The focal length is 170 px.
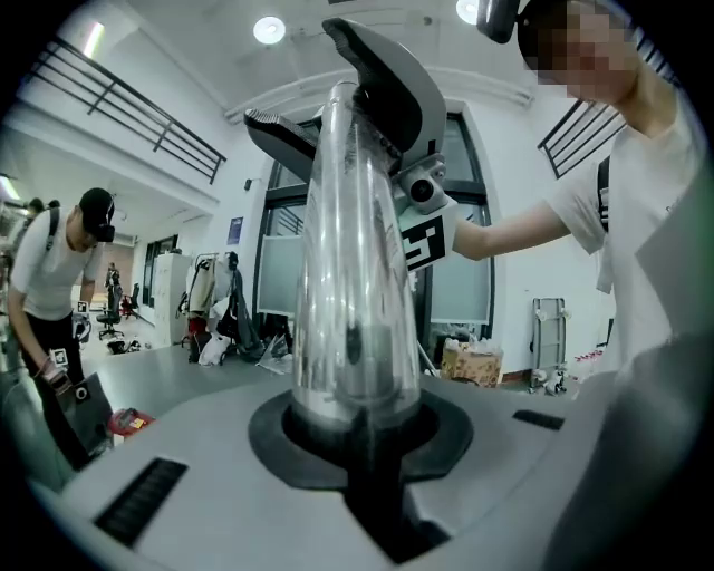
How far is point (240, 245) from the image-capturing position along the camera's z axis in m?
2.410

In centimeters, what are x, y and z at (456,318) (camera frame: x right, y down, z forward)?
(141.3, 49.6, 211.5)

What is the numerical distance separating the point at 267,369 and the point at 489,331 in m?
3.100

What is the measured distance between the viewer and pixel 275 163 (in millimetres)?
2731

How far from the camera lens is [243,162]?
2.559m

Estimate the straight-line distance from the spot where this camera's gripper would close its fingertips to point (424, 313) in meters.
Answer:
2.252

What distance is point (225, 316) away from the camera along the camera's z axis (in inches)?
79.08

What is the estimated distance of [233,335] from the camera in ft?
6.719

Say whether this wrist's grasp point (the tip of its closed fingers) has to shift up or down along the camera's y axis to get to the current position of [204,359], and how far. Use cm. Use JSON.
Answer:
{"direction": "down", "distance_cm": 101.6}

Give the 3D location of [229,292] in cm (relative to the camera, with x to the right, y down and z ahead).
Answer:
(-184.9, 14.6, 214.0)

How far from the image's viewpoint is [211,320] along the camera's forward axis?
2298 mm

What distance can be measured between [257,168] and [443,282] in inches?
144.41

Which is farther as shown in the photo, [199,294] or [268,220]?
[268,220]

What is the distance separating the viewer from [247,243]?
243.7cm

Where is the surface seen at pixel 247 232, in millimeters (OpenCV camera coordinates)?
(-1754, -819, 2406)

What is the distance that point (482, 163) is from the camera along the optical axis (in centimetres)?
195.3

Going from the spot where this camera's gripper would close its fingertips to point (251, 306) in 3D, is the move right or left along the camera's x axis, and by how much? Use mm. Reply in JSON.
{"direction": "left", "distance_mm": 1779}

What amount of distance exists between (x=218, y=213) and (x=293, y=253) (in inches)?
72.13

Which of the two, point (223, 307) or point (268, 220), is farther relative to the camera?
point (268, 220)

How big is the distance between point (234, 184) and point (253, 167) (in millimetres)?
490

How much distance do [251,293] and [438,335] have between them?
3056 mm

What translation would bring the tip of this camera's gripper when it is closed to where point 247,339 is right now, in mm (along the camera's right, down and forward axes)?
(-1578, 773, 2029)

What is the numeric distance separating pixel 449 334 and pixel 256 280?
10.605ft

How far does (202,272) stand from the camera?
205.9 cm
